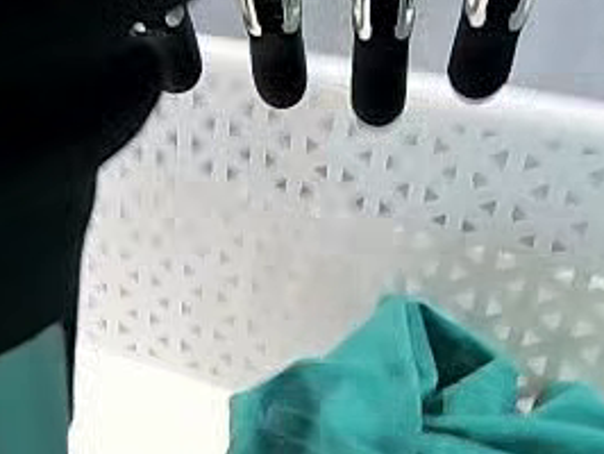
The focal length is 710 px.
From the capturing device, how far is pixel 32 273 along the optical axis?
6.5cm

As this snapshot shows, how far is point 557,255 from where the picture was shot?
9.47 inches

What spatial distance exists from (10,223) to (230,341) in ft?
0.832

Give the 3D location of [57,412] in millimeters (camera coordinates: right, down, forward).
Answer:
(-27, 21, 80)

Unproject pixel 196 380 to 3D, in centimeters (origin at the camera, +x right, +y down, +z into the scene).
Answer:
(-4.8, 7.0, 32.5)

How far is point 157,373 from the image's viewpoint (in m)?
0.331

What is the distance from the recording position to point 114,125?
64 millimetres

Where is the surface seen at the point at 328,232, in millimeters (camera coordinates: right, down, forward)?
(10, 2, 268)

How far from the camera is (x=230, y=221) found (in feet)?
0.934

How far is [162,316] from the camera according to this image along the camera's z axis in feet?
1.048

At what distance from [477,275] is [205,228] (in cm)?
11.0

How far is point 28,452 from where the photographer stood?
0.251 feet

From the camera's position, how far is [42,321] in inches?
2.73

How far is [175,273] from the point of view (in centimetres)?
30.7
